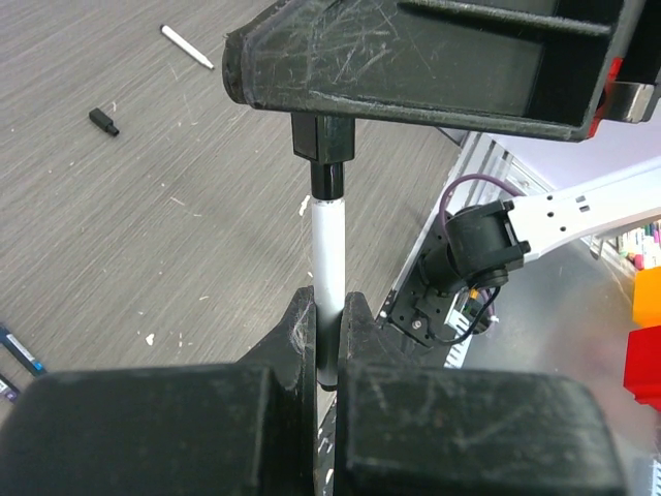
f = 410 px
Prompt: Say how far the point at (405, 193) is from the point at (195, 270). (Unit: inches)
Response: about 12.3 inches

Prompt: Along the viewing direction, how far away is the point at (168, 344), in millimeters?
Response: about 392 millimeters

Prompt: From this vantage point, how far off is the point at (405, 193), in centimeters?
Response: about 58.6 centimeters

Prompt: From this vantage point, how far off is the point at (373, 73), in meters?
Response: about 0.084 meters

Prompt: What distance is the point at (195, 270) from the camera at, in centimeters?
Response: about 42.8 centimeters

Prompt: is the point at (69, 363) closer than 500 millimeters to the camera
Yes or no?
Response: yes

